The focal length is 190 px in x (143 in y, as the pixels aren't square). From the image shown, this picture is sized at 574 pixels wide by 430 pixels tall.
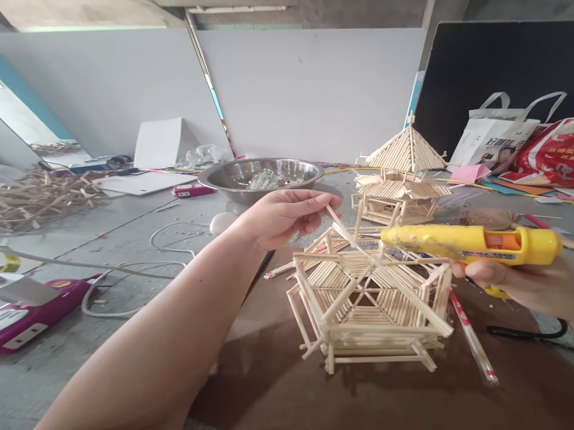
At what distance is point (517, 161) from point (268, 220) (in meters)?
0.991

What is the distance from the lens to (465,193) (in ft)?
1.656

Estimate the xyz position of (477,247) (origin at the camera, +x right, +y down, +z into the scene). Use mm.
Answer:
(119, 28, 94)

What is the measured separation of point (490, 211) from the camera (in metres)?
0.373

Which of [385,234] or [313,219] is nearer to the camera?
[385,234]

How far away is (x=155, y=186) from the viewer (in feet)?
2.547

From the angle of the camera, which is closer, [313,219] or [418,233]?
[418,233]

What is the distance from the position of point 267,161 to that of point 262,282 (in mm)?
482

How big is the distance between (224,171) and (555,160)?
106.3 centimetres

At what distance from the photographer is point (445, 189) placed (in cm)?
32.4

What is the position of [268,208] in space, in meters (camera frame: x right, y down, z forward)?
(-0.015, -0.008, 0.190)

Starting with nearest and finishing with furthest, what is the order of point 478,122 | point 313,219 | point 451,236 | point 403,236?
1. point 451,236
2. point 403,236
3. point 313,219
4. point 478,122

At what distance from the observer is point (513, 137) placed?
1.519 feet

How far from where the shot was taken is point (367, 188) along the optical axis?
38.3 centimetres

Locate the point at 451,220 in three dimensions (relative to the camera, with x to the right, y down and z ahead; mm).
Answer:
(409, 19, 389)

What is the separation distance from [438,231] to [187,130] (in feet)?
3.762

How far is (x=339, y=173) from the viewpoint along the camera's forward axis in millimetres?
802

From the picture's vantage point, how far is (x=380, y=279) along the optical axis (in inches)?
10.59

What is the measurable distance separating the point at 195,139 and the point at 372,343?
1.150 meters

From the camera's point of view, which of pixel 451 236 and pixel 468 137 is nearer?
pixel 451 236

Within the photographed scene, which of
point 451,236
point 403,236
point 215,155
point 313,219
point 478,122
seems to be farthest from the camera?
point 215,155

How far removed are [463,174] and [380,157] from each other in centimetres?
50.8

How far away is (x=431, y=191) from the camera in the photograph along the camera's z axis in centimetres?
33.1
